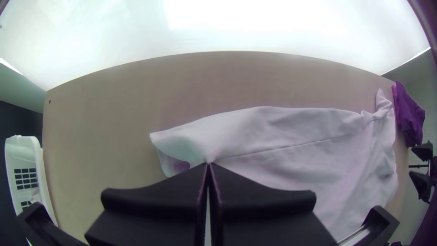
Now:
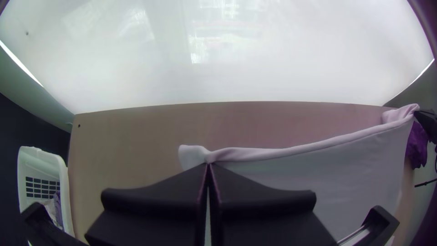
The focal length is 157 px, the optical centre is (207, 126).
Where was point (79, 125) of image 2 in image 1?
[50, 101]
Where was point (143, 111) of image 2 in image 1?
[105, 73]
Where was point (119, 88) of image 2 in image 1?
[93, 60]
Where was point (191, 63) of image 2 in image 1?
[164, 25]
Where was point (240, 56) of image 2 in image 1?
[215, 14]
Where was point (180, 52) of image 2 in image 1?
[151, 14]
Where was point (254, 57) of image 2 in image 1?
[231, 15]
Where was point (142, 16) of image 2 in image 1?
out of view
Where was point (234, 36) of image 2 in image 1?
out of view
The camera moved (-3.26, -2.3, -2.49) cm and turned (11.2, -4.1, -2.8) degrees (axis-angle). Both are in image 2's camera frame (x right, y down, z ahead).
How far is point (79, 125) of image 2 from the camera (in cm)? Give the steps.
Same point in image 1: (50, 101)
Lens distortion: too large to triangulate
Estimated depth ≈ 23.5 cm
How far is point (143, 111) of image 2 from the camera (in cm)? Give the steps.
Same point in image 1: (105, 73)
Lens distortion: too large to triangulate
Estimated depth ≈ 23.8 cm
